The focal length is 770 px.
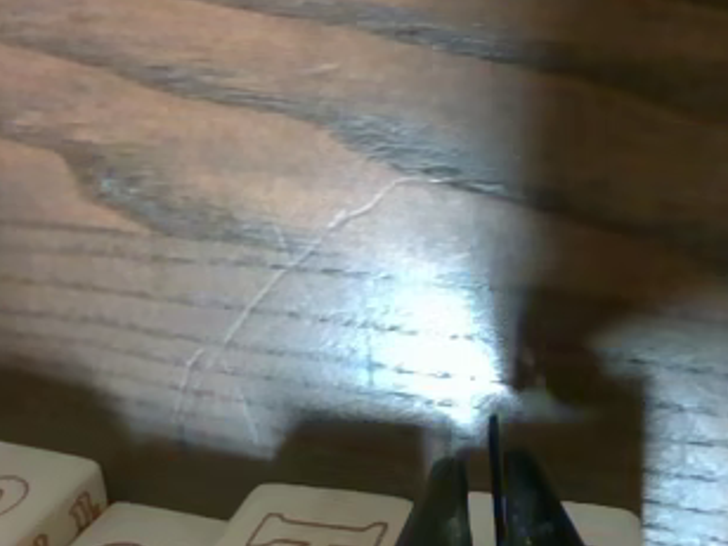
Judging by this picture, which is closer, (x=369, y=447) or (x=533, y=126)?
(x=533, y=126)

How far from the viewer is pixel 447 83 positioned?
0.10 metres

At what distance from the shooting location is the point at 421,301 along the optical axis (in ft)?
0.36

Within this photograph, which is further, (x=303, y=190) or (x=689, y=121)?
(x=303, y=190)

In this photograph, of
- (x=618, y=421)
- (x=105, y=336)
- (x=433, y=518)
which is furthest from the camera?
(x=105, y=336)

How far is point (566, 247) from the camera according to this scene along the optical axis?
0.10m

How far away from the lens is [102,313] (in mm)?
132

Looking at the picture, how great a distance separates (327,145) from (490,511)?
58 mm

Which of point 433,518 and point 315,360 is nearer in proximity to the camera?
point 433,518

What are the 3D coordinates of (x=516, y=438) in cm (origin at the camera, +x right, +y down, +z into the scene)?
(2.3, 2.5, 11.3)

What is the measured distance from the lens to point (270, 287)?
11.9 centimetres

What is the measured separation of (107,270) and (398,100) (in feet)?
0.19

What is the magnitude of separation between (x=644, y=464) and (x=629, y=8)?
0.06 m

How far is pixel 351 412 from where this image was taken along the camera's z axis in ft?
0.40

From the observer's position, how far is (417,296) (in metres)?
0.11

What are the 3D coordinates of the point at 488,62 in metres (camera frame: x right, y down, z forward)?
(0.016, -0.027, 0.095)

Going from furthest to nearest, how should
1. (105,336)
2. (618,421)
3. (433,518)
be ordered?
(105,336), (618,421), (433,518)

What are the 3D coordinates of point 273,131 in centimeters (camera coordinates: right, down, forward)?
(-1.2, -2.0, 10.9)

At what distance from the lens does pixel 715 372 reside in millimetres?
99

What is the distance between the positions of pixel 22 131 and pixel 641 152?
93 millimetres

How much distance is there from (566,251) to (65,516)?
0.306 ft

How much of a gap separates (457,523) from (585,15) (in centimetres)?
6.0

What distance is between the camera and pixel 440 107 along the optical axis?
0.10 meters
